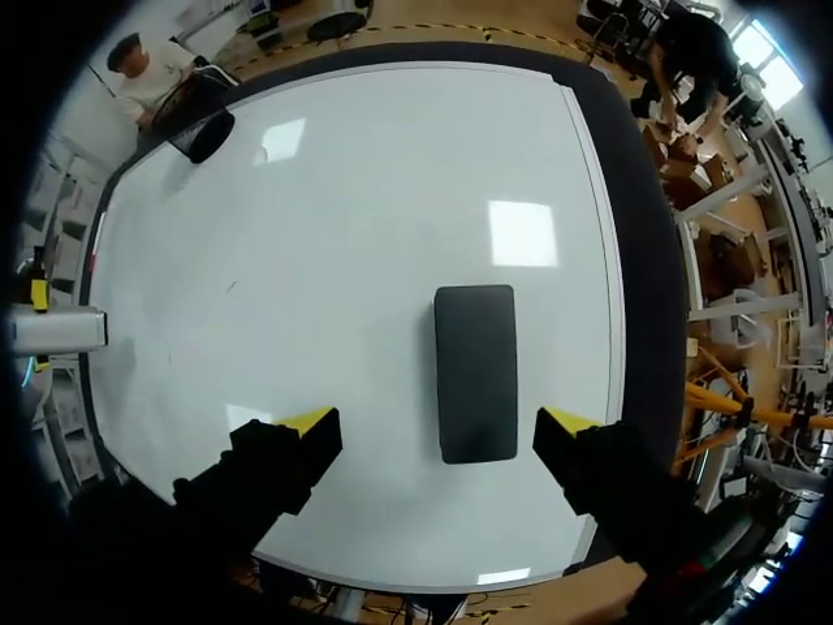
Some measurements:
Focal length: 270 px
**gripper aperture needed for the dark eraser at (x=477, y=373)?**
Roughly 4.7cm.

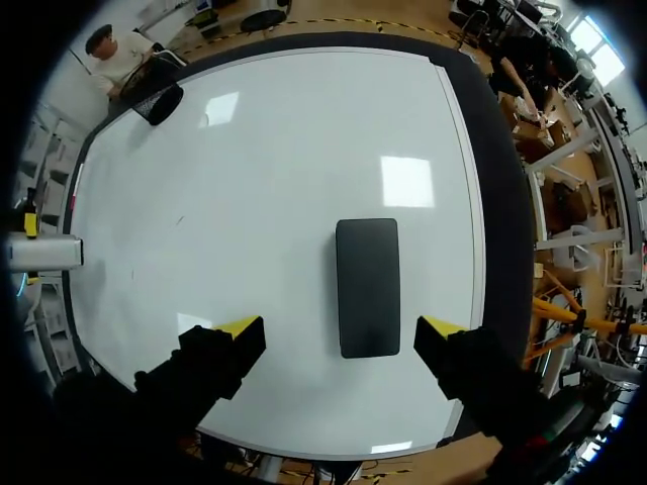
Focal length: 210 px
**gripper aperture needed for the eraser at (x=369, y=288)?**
Roughly 4.6cm.

